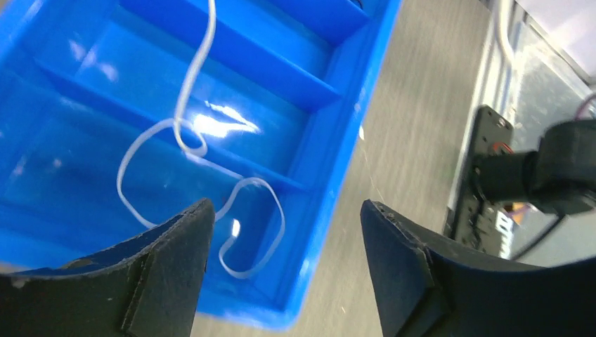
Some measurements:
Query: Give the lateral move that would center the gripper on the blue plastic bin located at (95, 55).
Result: left by 14.3cm
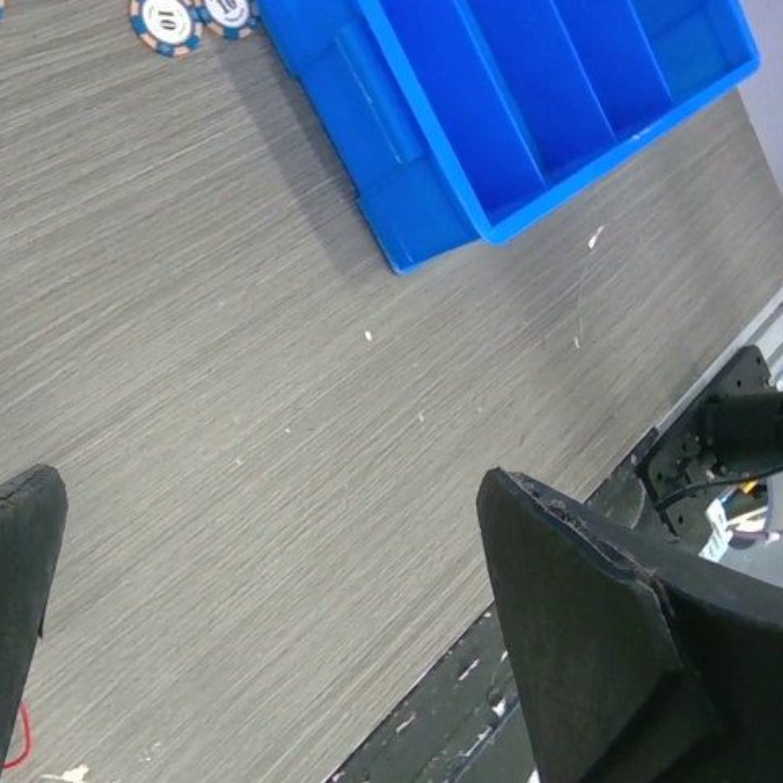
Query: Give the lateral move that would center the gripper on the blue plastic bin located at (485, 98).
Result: right by 12.1cm
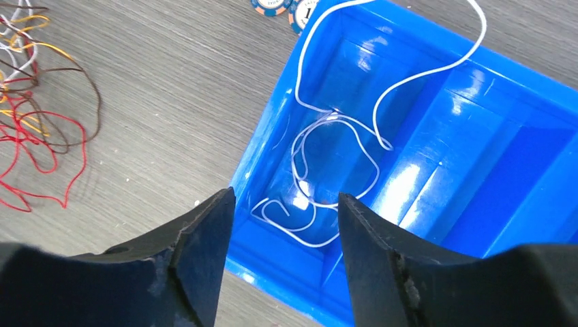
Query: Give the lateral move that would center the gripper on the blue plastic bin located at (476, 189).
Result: right by 15.9cm
